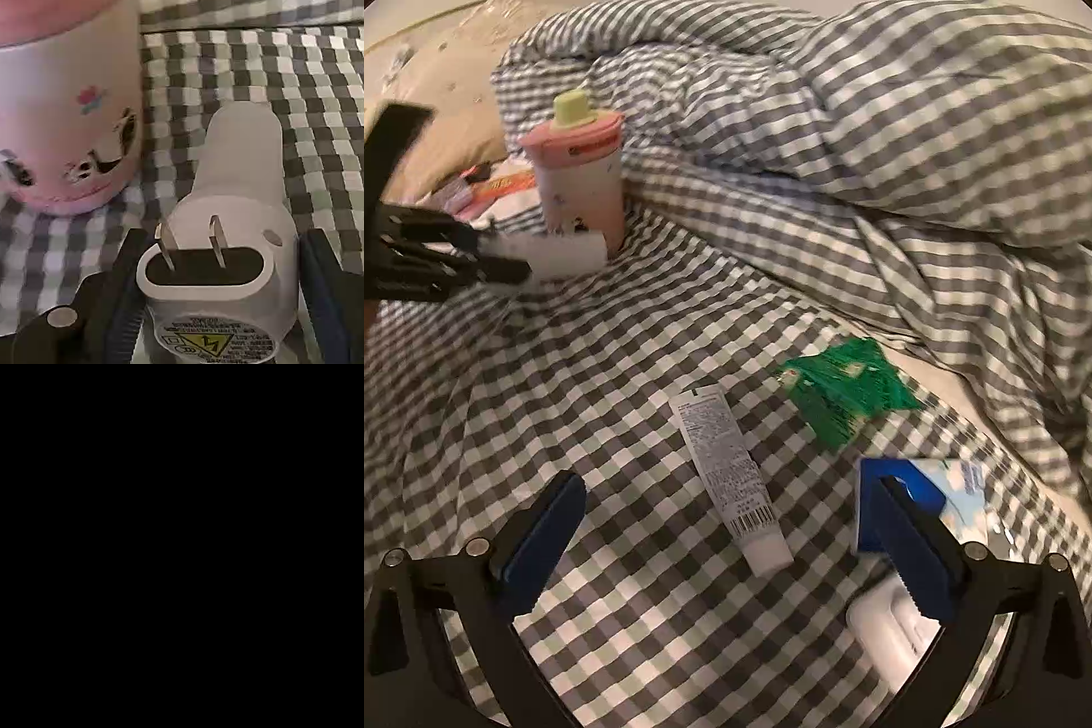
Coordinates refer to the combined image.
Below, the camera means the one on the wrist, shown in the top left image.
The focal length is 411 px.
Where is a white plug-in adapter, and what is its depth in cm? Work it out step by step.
Position in the image: (234, 206)
Endpoints: (157, 234), (297, 234)
Size in the image = 297 - 157 = 140 px
Actual size ≈ 4.0 cm
Depth = focal length * actual size / size in the image = 411 * 4.0 / 140 = 11.7 cm
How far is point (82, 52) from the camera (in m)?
0.11
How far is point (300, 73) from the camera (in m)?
0.23
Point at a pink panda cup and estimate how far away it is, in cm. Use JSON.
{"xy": [41, 54], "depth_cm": 10.6}
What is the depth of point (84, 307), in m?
0.08
